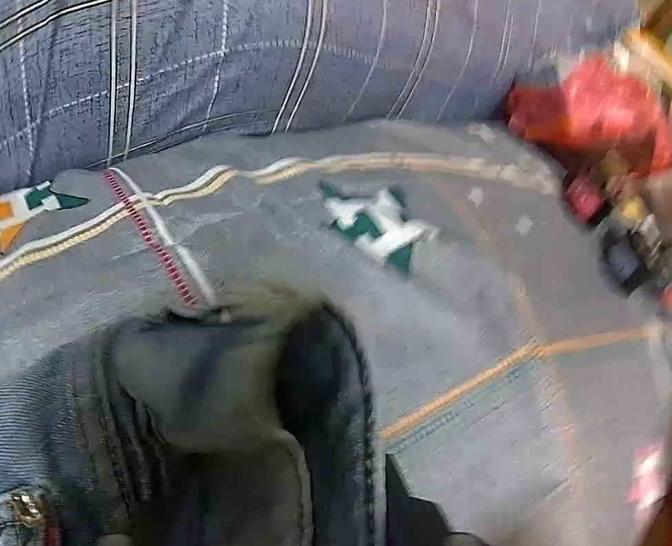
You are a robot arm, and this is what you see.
what is distance between the spot at pixel <62, 544> and the spot at pixel <429, 142>
In millimetres, please. Return JSON. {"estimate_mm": 439}
In this image, which is closer: the spot at pixel <527, 432> or the spot at pixel <232, 51>? Return JSON. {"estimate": "spot at pixel <527, 432>"}
depth from camera for the spot at pixel <427, 299>
In millimetres, please. Return JSON. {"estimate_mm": 265}
Depth to the spot at pixel <562, 343>, please. In millimetres, please. Return JSON. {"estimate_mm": 300}
In the actual world, the spot at pixel <232, 51> is how far from the spot at pixel <562, 343> (millimetres)? Return JSON. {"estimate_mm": 339}
how far away is the spot at pixel <329, 265> from the camera in this shot
In millimetres, please. Return JSON. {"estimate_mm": 256}
